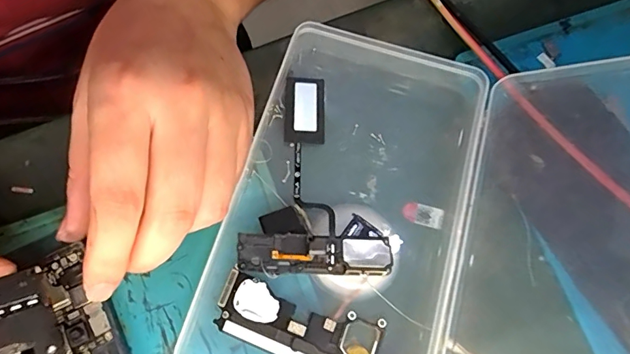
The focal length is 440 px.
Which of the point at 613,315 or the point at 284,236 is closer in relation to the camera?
the point at 284,236

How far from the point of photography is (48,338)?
0.168m

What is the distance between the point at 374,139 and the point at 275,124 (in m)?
0.050

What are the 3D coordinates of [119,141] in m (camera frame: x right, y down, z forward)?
(-0.070, -0.013, 0.153)

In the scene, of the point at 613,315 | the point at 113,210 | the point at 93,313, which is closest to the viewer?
the point at 113,210

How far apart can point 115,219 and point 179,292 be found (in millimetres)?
62

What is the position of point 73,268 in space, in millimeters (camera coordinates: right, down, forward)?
(-110, 42, 192)

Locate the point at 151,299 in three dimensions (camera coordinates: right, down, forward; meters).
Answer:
(-0.076, 0.057, 0.202)

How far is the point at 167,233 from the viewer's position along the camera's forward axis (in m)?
0.167

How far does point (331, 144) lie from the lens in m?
0.224

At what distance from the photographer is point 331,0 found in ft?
3.847

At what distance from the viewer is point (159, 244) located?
0.556 feet

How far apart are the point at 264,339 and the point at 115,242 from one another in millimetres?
76

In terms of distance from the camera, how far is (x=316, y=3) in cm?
118.4

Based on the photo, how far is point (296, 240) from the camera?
0.204 metres

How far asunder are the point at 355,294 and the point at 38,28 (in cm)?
26.3

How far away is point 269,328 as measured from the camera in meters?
0.193

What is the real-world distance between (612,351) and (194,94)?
22.6 cm

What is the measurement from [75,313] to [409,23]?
0.224 meters

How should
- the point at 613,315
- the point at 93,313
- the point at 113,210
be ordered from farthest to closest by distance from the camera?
the point at 613,315 → the point at 93,313 → the point at 113,210

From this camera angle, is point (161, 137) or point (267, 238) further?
point (267, 238)

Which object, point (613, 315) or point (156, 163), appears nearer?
point (156, 163)

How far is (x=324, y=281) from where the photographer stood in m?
0.215
